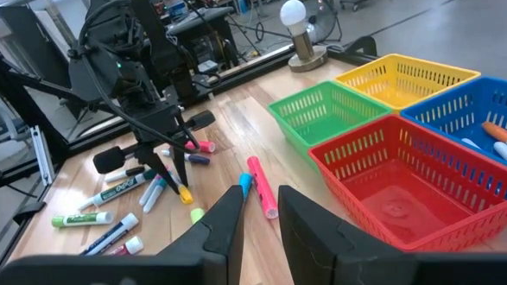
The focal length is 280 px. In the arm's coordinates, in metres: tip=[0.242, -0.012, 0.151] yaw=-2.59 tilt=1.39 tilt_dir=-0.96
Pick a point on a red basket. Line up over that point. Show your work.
Red basket: at (421, 191)
Spot straight below the gripper: below the picture
Error right in the picture ~ 0.143 m
Error up in the picture ~ 0.141 m
Picture right, in the arm's axes = (cos(yaw), sin(yaw)) = (cos(-2.59), sin(-2.59)) = (-0.852, -0.524)
Picture up, in the arm's axes = (-sin(yaw), cos(yaw)) = (0.524, -0.852)
Move = error right * picture right + error up * picture up = 0.143 * (-0.852, -0.524) + 0.141 * (0.524, -0.852) = (-0.048, -0.195) m
New position = tip + move = (0.242, -0.012) + (-0.048, -0.195) = (0.194, -0.207) m
Distance to move = sqrt((-0.048)**2 + (-0.195)**2) = 0.201 m
Lined up to begin with (within 0.02 m)? 0.201 >= 0.02, so no
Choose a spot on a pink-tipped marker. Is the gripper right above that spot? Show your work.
Pink-tipped marker: at (268, 199)
Spot straight below the gripper: below the picture
Error right in the picture ~ -0.015 m
Error up in the picture ~ 0.169 m
Picture right, in the arm's axes = (cos(yaw), sin(yaw)) = (cos(-2.59), sin(-2.59)) = (-0.852, -0.524)
Picture up, in the arm's axes = (-sin(yaw), cos(yaw)) = (0.524, -0.852)
Move = error right * picture right + error up * picture up = -0.015 * (-0.852, -0.524) + 0.169 * (0.524, -0.852) = (0.101, -0.136) m
New position = tip + move = (0.242, -0.012) + (0.101, -0.136) = (0.343, -0.148) m
Distance to move = sqrt(0.101**2 + (-0.136)**2) = 0.169 m
Lined up (within 0.02 m)? 0.169 >= 0.02, so no
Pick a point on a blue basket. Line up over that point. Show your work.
Blue basket: at (471, 104)
Spot straight below the gripper: below the picture
Error right in the picture ~ 0.243 m
Error up in the picture ~ 0.226 m
Picture right, in the arm's axes = (cos(yaw), sin(yaw)) = (cos(-2.59), sin(-2.59)) = (-0.852, -0.524)
Picture up, in the arm's axes = (-sin(yaw), cos(yaw)) = (0.524, -0.852)
Move = error right * picture right + error up * picture up = 0.243 * (-0.852, -0.524) + 0.226 * (0.524, -0.852) = (-0.089, -0.320) m
New position = tip + move = (0.242, -0.012) + (-0.089, -0.320) = (0.153, -0.332) m
Distance to move = sqrt((-0.089)**2 + (-0.320)**2) = 0.332 m
Lined up to begin with (within 0.02 m)? 0.332 >= 0.02, so no
